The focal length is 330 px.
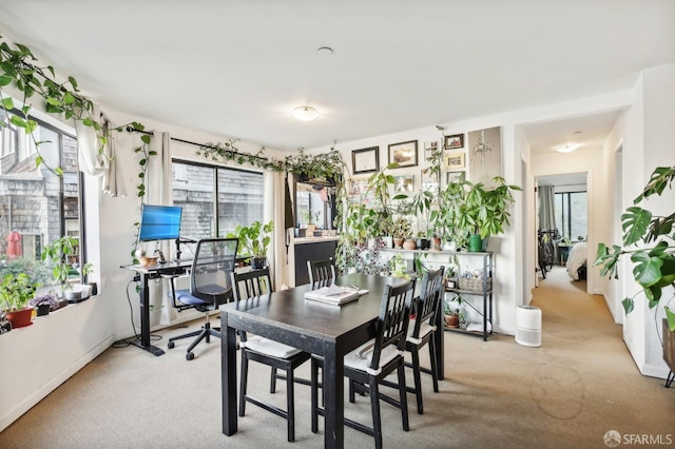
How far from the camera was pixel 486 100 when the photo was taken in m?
3.28

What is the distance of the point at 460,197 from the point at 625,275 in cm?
169

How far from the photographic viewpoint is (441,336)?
8.79 ft

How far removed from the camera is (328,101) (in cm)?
324

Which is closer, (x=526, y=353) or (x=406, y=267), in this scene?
(x=526, y=353)

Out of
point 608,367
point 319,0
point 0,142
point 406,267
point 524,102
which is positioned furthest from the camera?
point 406,267

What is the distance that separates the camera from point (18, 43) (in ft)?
6.97

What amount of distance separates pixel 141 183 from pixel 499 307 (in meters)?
4.32

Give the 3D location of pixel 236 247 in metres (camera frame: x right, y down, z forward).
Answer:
(-1.07, 0.24, 3.48)

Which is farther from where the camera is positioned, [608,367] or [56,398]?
[608,367]

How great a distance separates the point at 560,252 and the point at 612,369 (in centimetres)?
722

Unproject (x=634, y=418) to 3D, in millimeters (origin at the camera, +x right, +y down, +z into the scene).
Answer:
(1909, 1251, 2109)

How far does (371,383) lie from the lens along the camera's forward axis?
1.77 metres

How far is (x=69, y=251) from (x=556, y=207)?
10860mm

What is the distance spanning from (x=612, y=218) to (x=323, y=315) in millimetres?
4737

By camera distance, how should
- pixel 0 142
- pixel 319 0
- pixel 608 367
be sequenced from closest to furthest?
pixel 319 0, pixel 0 142, pixel 608 367

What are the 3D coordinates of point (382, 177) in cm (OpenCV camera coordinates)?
(60, -63, 440)

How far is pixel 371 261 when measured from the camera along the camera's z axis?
446 centimetres

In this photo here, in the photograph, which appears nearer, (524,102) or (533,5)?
(533,5)

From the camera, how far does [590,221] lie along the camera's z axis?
5402mm

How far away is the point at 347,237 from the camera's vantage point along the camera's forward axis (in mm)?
4781

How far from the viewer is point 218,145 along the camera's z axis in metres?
4.45

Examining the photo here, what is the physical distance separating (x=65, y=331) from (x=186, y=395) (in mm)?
1222
